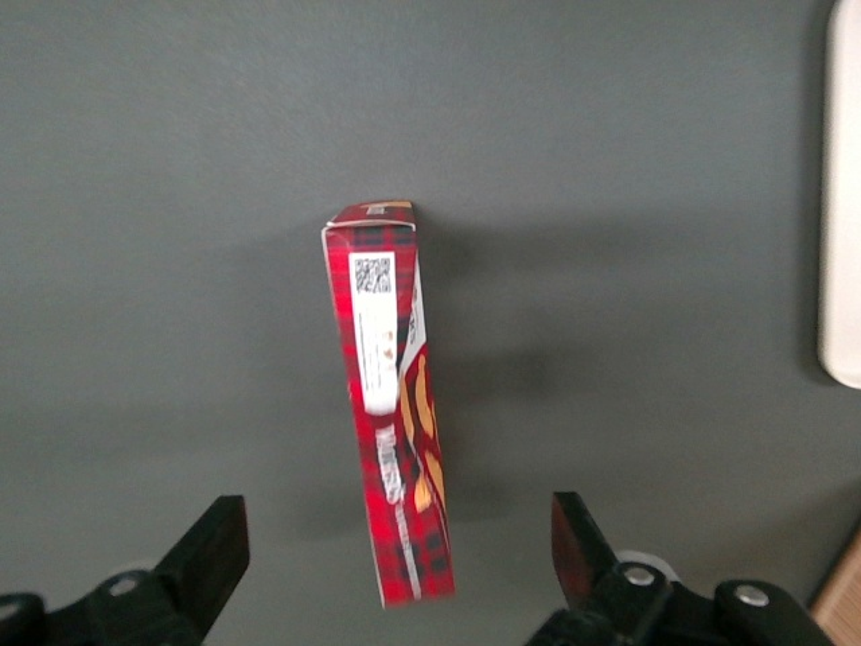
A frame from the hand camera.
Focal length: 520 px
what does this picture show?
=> a narrow red plaid box lies on a grey surface between two black gripper fingers, with part of a pale rounded object at the right edge and a bit of something wood-coloured in the lower right corner.
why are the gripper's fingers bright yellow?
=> they're not yellow, they're black.
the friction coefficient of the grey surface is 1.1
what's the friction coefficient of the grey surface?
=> the grey surface has a friction coefficient of 1.1.
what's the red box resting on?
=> the red box is resting on a plain grey surface.
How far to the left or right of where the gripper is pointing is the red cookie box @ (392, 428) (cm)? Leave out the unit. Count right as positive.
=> -0.7
